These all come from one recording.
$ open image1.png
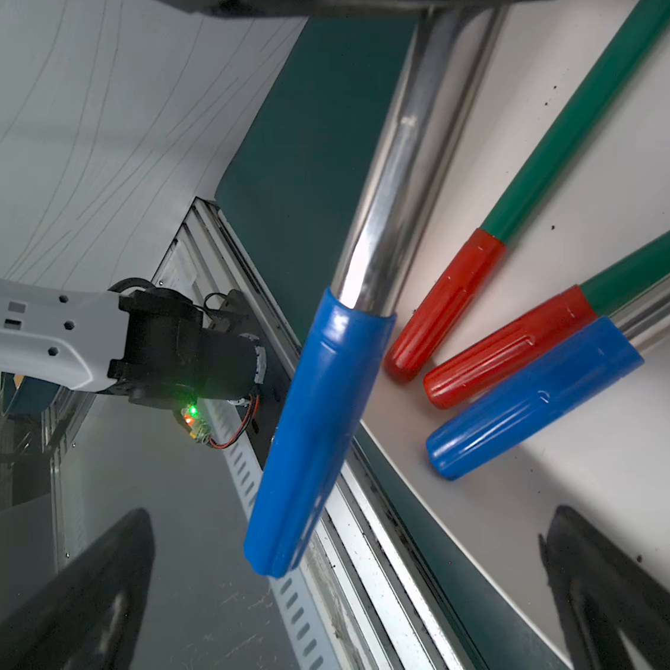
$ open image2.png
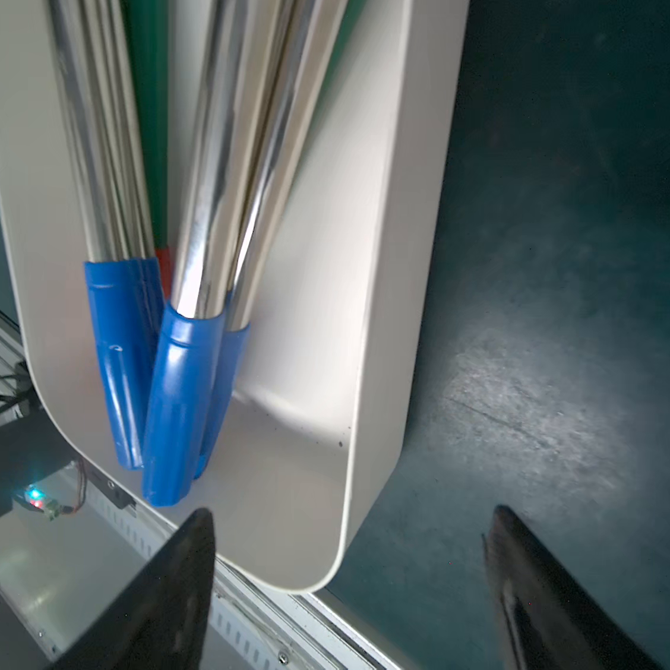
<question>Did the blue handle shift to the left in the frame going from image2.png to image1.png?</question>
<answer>no</answer>
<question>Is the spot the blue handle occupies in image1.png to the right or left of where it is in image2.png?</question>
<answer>right</answer>
